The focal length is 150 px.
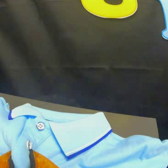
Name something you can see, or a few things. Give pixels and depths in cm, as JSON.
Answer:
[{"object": "collar", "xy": [79, 135], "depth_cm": 19.6}, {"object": "dark table", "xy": [132, 123], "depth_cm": 26.9}, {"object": "light blue polo shirt", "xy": [104, 165], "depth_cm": 15.8}]

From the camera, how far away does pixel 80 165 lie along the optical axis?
15.6 centimetres

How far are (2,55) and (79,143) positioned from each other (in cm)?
74.1

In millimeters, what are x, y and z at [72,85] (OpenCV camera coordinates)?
(-62, 13, 834)

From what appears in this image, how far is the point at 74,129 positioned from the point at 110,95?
0.644 metres

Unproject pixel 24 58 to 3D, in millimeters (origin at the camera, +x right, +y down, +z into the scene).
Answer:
(-308, -164, 751)

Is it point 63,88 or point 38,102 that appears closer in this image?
point 38,102

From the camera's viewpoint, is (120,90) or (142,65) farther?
(120,90)

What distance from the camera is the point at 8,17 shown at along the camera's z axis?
0.641 m

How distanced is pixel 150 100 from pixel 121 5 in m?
0.560

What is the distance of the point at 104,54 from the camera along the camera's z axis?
0.745m

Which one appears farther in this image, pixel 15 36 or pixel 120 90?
pixel 120 90

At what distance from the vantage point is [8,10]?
624mm

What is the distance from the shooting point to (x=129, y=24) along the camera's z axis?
665 millimetres

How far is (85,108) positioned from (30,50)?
0.492 m

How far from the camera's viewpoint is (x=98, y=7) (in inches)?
25.85

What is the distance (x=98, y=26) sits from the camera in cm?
69.5

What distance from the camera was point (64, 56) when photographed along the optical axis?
0.765 meters
